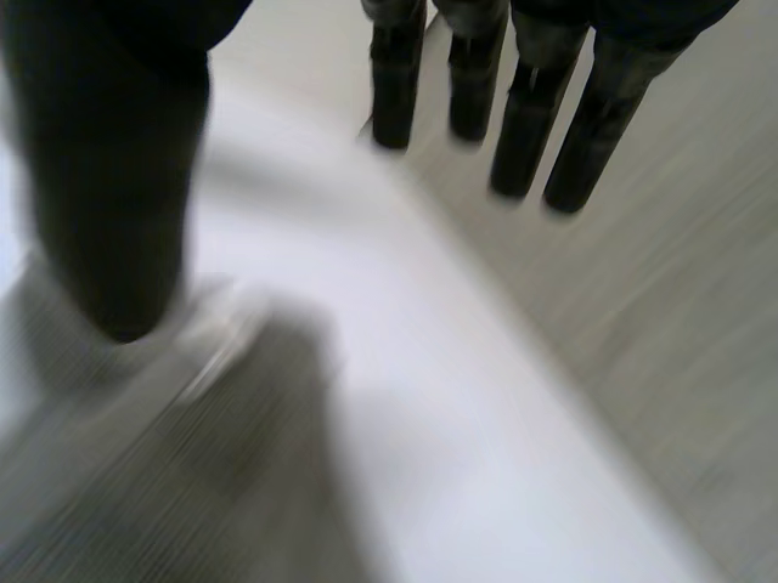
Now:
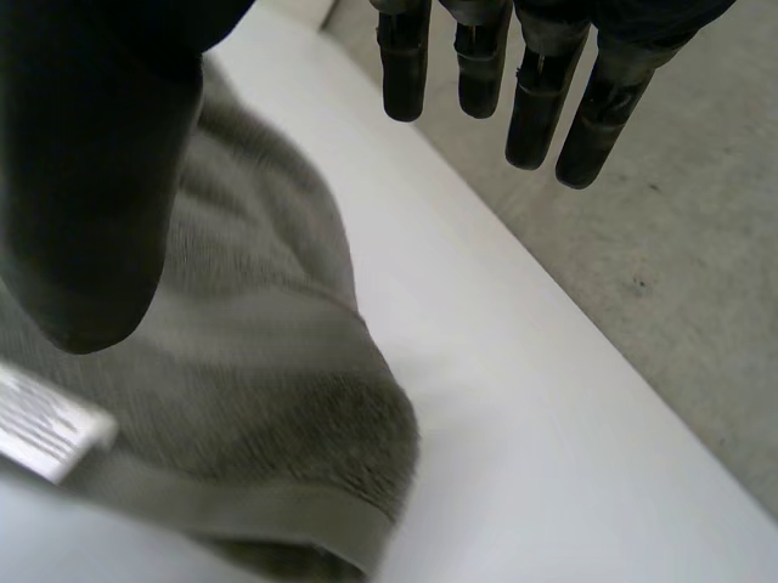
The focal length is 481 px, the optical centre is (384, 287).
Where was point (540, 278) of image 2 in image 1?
[603, 448]
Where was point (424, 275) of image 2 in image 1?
[488, 487]
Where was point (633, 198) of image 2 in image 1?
[717, 376]
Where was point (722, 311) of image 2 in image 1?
out of view
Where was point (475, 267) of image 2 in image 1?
[539, 454]
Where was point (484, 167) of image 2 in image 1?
[542, 302]
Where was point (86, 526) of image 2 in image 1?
out of view
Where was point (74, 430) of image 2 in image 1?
out of view
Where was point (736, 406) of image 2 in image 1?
out of view
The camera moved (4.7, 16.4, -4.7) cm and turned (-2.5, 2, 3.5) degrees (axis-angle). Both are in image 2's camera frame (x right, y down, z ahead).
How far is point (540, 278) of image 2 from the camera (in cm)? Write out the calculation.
In image 1: (603, 448)
Lens distortion: small
With the camera's turn undone = (603, 448) rotated by (2.5, -2, -3.5) degrees = (589, 410)
Disparity in y = 410 - 278 = 132 px
Pixels from centre = 410 - 287 = 123 px
Depth = (focal length · move down - pixels from centre · move ahead) / disparity = (481 · 16.4 - 123 · (-4.7)) / 132 = (7888.4 - (-578.1)) / 132 = 8466.5 / 132 = 64.1 cm
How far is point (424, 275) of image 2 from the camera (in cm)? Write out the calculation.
In image 1: (488, 487)
Lens distortion: small
With the camera's turn undone = (488, 487) rotated by (2.5, -2, -3.5) degrees = (480, 455)
Disparity in y = 455 - 275 = 180 px
Pixels from centre = 455 - 287 = 168 px
Depth = (focal length · move down - pixels from centre · move ahead) / disparity = (481 · 16.4 - 168 · (-4.7)) / 180 = (7888.4 - (-789.6)) / 180 = 8678 / 180 = 48.2 cm
